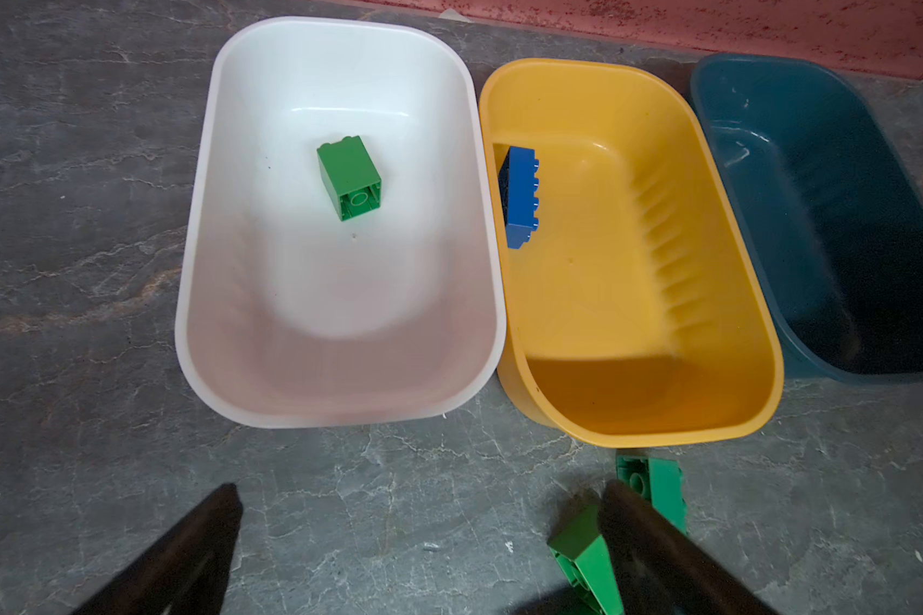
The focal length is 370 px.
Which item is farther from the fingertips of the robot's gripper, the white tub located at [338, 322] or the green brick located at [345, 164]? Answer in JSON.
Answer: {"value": "green brick"}
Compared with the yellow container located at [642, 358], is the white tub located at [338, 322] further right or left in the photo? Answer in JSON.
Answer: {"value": "left"}
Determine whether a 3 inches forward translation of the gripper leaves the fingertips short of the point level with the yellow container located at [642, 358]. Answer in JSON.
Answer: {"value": true}
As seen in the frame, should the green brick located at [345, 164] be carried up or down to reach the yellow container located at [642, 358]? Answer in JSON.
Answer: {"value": "down"}
